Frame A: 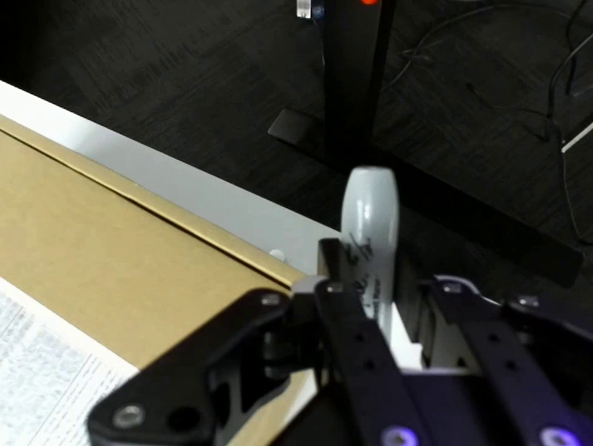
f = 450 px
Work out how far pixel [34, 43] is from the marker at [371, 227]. 139.5 cm
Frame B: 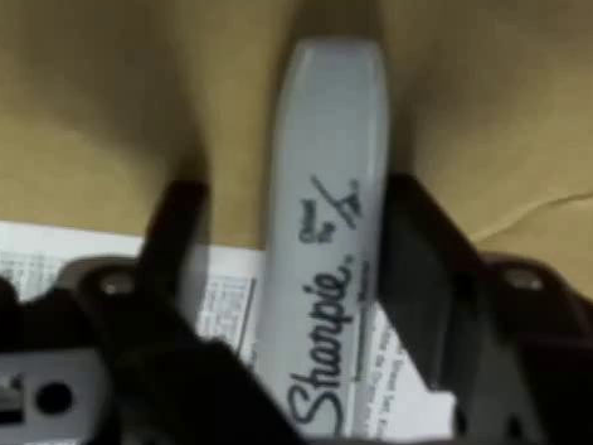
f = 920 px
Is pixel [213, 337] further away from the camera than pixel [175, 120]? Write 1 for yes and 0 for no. 0
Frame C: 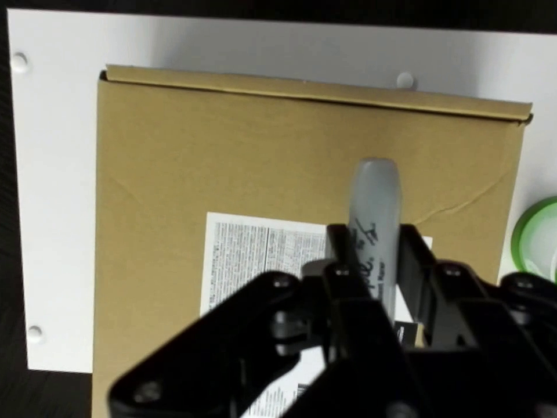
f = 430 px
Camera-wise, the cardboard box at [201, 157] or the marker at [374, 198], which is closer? the marker
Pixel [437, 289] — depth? 12.0 cm
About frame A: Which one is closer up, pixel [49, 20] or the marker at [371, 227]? the marker at [371, 227]
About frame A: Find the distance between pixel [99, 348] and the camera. 22.9 cm
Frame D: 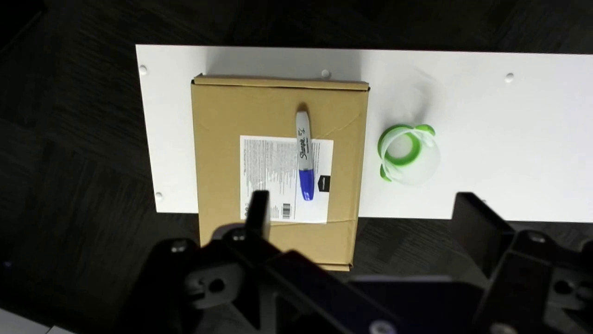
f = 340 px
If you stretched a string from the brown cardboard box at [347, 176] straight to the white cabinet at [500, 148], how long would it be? 29.4 cm
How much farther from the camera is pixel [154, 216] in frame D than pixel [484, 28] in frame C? 44.1 cm
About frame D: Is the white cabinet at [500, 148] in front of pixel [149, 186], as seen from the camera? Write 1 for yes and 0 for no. 1
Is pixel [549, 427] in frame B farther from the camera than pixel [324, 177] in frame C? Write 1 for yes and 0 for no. 0
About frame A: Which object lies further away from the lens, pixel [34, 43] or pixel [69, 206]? pixel [34, 43]
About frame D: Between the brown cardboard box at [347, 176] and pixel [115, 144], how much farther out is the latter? 70.5 cm
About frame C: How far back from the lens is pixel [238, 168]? 25.4 cm
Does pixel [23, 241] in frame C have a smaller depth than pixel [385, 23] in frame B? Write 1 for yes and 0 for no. 0
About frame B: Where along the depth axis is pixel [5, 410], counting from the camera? 9.6 cm
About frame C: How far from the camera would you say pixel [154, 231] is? 26.3 cm
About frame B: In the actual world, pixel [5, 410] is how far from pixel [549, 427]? 5.4 cm
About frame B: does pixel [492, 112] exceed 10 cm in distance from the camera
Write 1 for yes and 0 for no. 1
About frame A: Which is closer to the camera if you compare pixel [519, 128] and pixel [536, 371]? pixel [536, 371]
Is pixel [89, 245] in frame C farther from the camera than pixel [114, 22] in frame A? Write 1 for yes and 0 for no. 0
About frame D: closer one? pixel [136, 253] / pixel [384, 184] pixel [384, 184]
